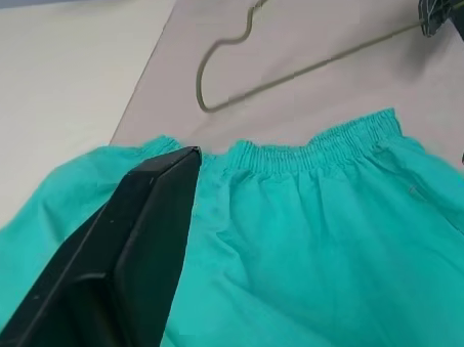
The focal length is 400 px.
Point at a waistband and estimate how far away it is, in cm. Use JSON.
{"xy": [351, 140], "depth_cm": 33.0}
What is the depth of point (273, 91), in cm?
42.7
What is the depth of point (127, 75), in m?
0.485
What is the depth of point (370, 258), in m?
0.262
